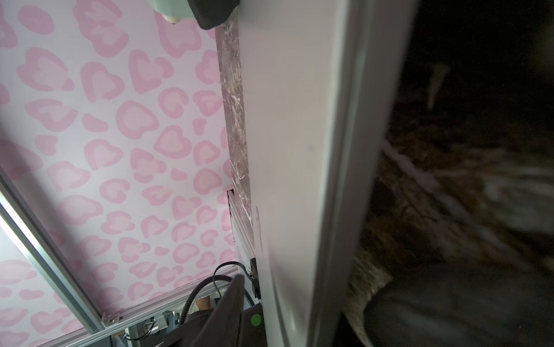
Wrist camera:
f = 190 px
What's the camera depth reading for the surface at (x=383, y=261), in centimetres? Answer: Approx. 9.7 centimeters.
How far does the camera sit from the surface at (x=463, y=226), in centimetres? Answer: Approx. 6.4 centimeters.
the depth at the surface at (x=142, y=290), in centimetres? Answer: Approx. 56.8 centimeters.
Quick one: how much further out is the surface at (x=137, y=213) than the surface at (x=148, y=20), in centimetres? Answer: Approx. 13.0 centimeters.
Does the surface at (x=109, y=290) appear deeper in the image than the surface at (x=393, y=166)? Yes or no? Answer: Yes.
